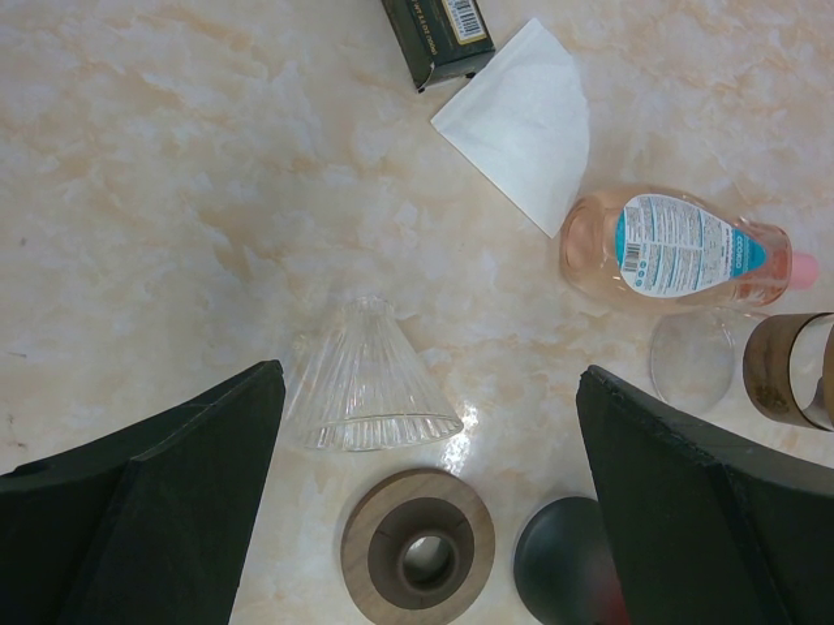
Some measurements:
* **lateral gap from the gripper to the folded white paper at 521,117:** Right 65 mm
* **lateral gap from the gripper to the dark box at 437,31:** Right 5 mm
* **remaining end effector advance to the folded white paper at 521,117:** 253 mm
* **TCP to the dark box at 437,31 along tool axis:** 243 mm
